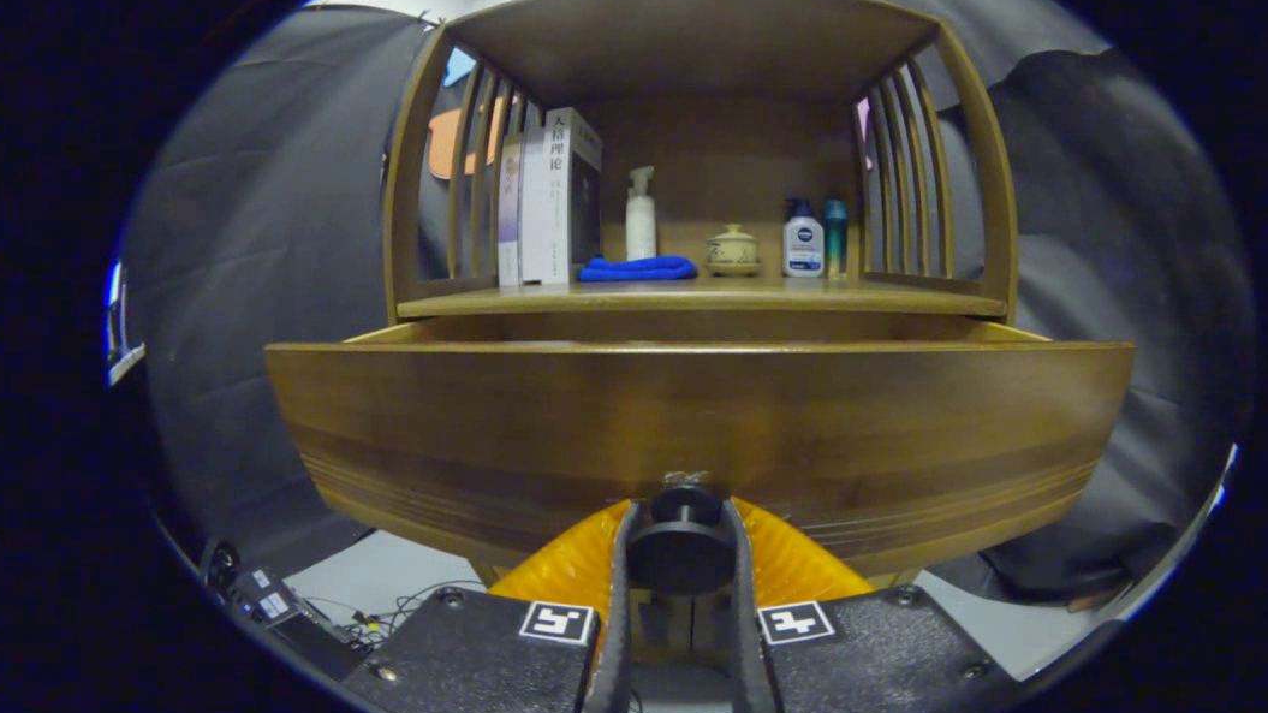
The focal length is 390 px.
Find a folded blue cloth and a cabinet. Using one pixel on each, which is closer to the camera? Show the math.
Folded blue cloth: pixel (637, 268), depth ~ 46.5 cm
Cabinet: pixel (701, 141), depth ~ 55.3 cm
Compare the depths: 46.5 < 55.3
Closer: folded blue cloth
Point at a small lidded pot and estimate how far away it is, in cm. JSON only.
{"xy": [732, 250], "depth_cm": 52.5}
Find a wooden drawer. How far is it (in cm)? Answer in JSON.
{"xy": [695, 435], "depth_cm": 13.7}
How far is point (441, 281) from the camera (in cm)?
34.7
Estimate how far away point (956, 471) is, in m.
0.145
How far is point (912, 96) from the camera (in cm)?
31.6
